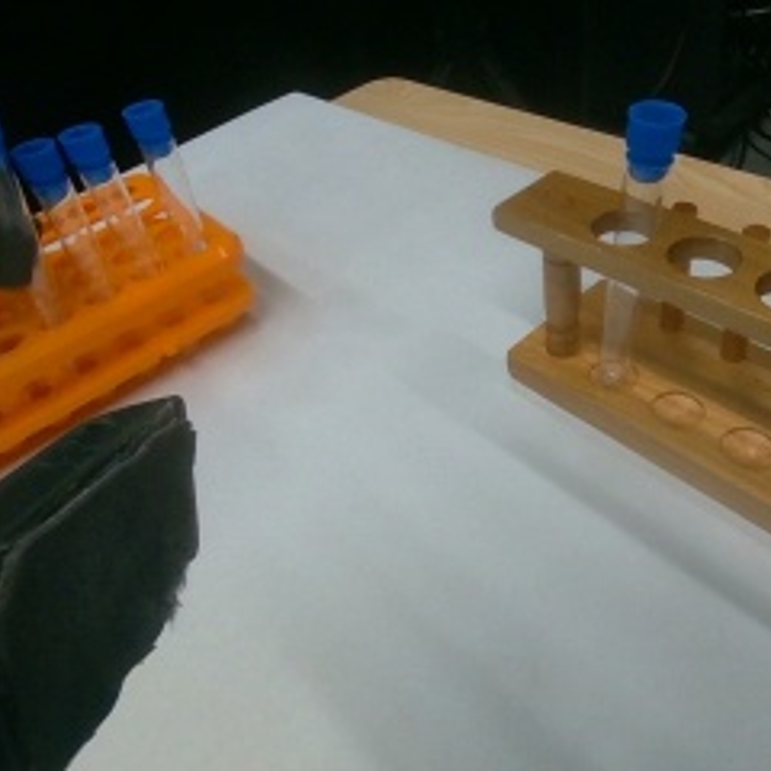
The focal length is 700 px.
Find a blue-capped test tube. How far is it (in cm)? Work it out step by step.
Position in the image: (81, 139)
Edge pixels: (76, 127), (153, 268)
Size in the image = sqrt((153 - 76)^2 + (268 - 127)^2) = 161 px
Actual size ≈ 6.5 cm
Distance = focal length * actual size / size in the image = 700 * 6.5 / 161 = 28.3 cm
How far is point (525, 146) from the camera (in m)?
0.511
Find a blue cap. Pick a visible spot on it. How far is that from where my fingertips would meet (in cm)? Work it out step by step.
Where the fingertips would meet: at (516, 425), depth ≈ 11.2 cm
Blue cap: at (660, 117), depth ≈ 20.5 cm
Forward = object depth - fingertip depth = 20.5 - 11.2 = 9.3 cm
Right of the fingertips ≈ 5.0 cm
Down from the fingertips ≈ -8.5 cm
Total distance = sqrt(forward^2 + right^2 + down^2) = sqrt(9.3^2 + 5.0^2 + (-8.5)^2) = 13.6 cm
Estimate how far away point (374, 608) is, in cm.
23.9
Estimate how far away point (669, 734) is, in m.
0.199
